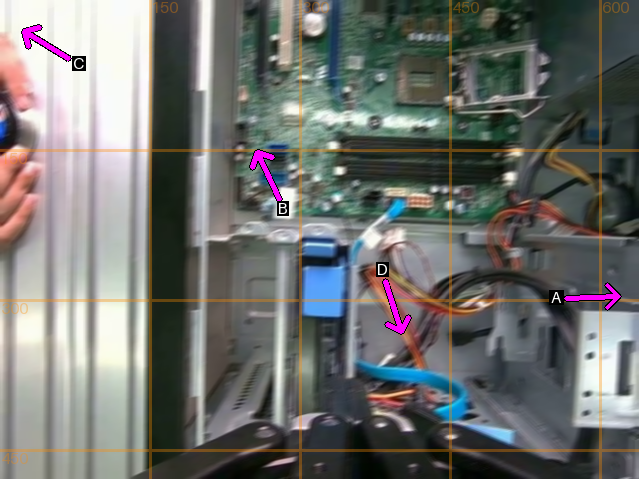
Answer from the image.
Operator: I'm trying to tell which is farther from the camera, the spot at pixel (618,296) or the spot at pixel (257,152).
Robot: the spot at pixel (257,152)
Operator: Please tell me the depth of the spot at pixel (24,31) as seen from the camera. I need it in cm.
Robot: 36.3 centimeters
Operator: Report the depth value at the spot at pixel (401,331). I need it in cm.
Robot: 29.1 centimeters
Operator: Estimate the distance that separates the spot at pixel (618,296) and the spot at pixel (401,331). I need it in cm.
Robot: 13.4 centimeters
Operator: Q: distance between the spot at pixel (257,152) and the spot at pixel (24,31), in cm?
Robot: 24.9 centimeters
